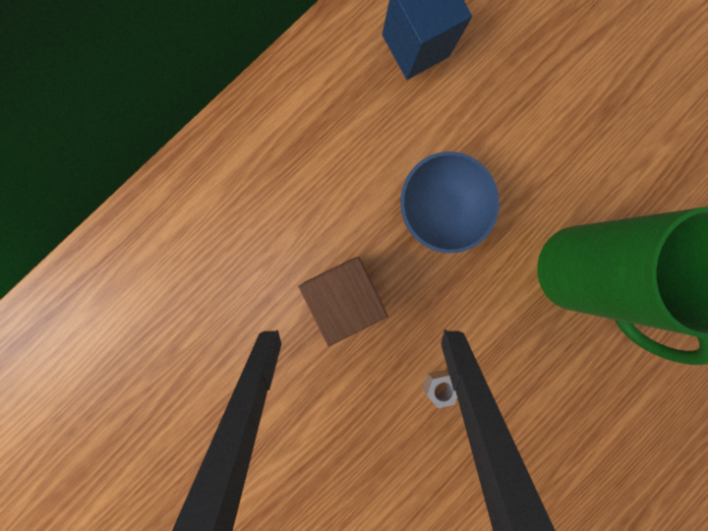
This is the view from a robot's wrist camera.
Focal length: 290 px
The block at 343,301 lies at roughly 209 millimetres from the camera.
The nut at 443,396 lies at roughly 259 millimetres from the camera.
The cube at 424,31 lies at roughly 215 millimetres from the camera.
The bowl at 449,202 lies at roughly 259 millimetres from the camera.
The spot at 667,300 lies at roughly 225 millimetres from the camera.
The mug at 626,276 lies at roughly 188 millimetres from the camera.
